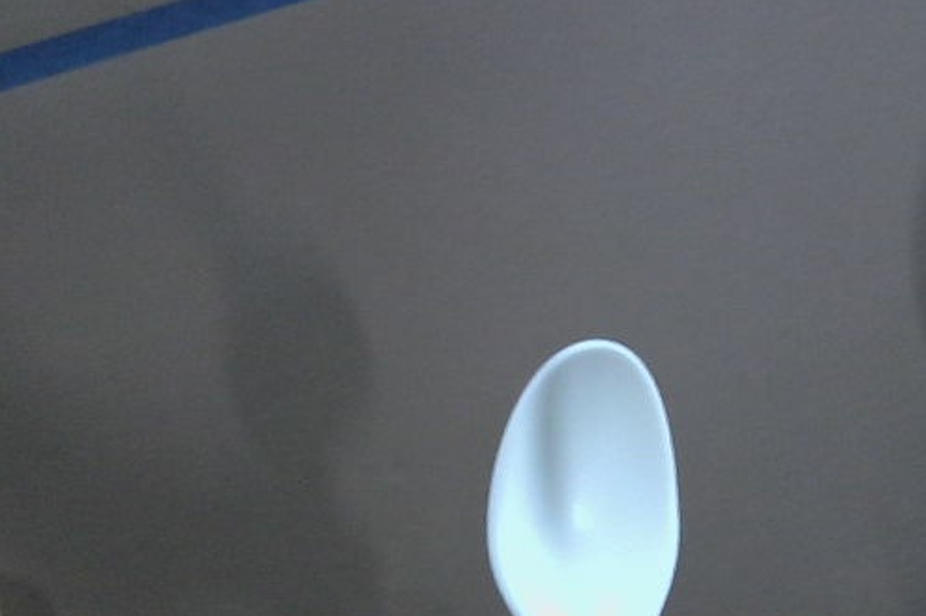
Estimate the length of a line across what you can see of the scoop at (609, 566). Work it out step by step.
True size ≈ 3.1 cm
Edges: (492, 566), (673, 566)
Size in pixels = 673 − 492 = 181 px
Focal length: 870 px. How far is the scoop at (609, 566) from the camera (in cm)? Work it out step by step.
Distance from the camera = focal length × true size / size in pixels = 870 × 3.1 / 181 = 14.9 cm
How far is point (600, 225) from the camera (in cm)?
25.8
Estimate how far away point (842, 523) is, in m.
0.27
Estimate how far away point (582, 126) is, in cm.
25.8
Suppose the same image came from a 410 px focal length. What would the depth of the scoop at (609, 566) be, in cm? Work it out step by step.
Distance from the camera = focal length × true size / size in pixels = 410 × 3.1 / 181 = 7.0 cm
